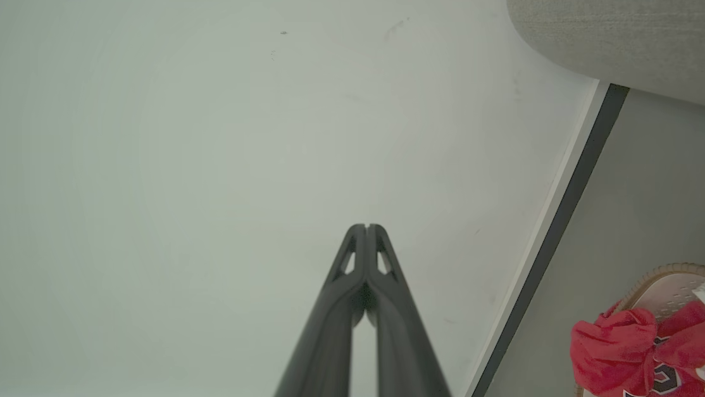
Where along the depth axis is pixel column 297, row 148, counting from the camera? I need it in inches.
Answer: Roughly 22.1 inches.
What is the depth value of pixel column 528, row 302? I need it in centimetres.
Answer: Close to 74.2 centimetres.
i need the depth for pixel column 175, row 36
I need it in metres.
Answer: 0.478 metres, roughly.
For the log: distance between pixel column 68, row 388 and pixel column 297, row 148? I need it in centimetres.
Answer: Somewhere around 99.4 centimetres.
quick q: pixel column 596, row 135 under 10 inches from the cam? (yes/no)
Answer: No.
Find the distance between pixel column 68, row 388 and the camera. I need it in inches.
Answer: It's 33.1 inches away.
